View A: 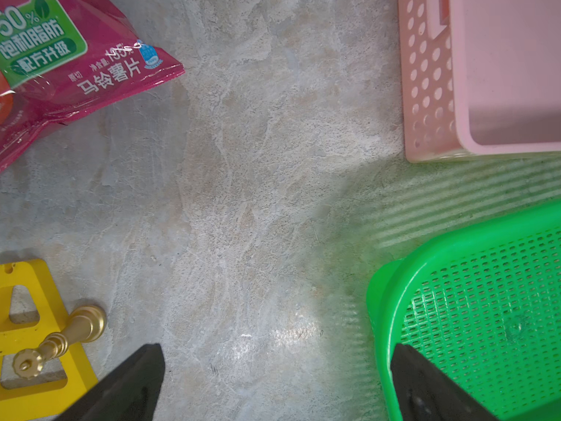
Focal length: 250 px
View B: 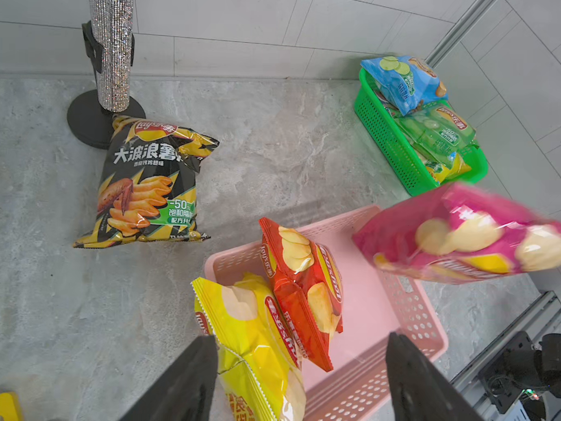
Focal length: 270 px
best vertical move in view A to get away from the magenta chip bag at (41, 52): down
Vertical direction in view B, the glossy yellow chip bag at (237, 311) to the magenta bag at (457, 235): up.
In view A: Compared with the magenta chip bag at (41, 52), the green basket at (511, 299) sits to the right in the photo.
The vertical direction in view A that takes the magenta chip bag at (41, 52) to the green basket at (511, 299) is down.
